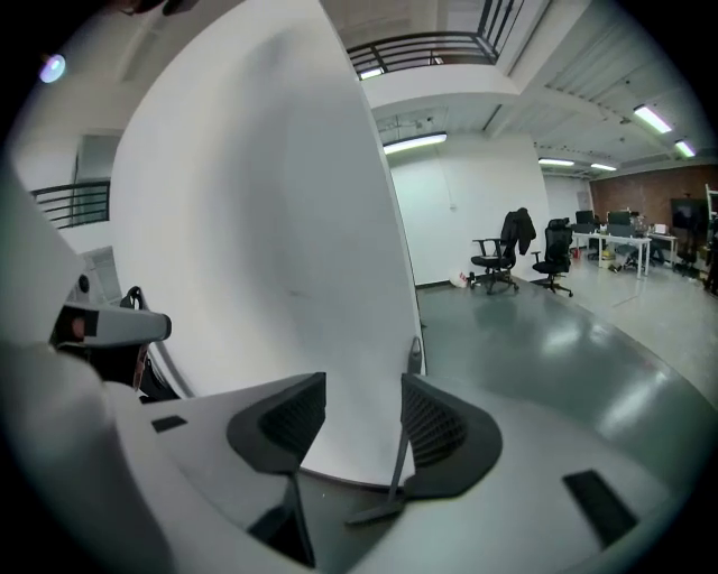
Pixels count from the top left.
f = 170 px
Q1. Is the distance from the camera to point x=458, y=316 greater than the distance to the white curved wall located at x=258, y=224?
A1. yes

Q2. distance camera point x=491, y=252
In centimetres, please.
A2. 240.8 cm

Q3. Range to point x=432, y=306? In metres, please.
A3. 2.268 m

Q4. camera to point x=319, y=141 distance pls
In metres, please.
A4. 0.188 m

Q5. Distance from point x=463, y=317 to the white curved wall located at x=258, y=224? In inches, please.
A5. 82.5 in

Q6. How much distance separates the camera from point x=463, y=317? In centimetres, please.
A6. 177.5 cm

